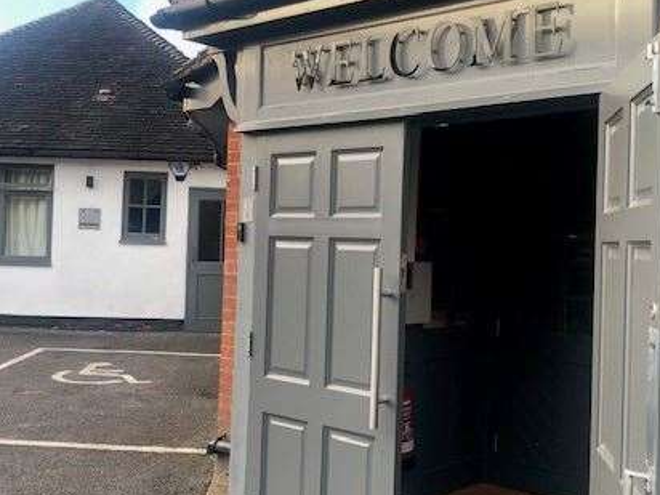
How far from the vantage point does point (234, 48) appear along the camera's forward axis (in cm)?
413

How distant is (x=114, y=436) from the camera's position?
6907 millimetres

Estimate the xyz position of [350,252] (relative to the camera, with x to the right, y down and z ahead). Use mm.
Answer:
(93, 23, 3608)

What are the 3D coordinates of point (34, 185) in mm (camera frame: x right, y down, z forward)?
(-5167, -1085, 14118)

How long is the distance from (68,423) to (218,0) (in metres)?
4.89

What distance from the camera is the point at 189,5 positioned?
154 inches

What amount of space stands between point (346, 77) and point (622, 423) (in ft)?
6.59

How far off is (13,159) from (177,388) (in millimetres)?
6817

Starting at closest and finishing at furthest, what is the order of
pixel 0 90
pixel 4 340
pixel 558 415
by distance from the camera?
pixel 558 415
pixel 4 340
pixel 0 90

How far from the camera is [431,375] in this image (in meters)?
5.12

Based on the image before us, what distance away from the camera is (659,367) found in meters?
1.95

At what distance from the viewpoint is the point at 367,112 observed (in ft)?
11.5

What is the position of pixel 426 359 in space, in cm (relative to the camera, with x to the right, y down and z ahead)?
(63, 73, 507)

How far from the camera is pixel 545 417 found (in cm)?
521

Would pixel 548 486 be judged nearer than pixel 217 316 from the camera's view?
Yes

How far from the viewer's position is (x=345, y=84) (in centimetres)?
362

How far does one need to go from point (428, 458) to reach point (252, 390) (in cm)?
170

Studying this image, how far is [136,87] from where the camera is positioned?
50.5 ft

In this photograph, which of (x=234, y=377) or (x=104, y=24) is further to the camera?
(x=104, y=24)

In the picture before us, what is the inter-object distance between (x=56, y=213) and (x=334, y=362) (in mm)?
11305

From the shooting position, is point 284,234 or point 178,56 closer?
point 284,234

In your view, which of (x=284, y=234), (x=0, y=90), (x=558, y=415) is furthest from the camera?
(x=0, y=90)

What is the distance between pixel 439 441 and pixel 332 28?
2870 mm
